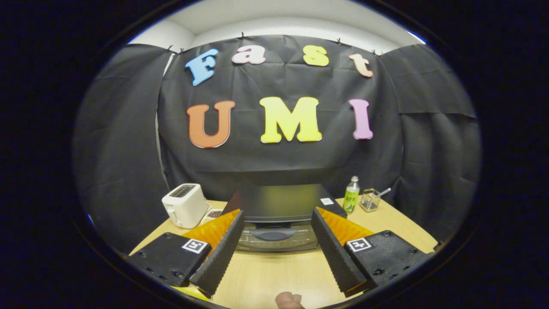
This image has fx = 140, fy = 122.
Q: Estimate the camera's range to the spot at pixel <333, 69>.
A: about 0.764 metres
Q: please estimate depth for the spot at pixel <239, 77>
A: about 0.742 metres
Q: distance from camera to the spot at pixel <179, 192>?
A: about 0.470 metres
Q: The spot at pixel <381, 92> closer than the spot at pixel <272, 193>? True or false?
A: false
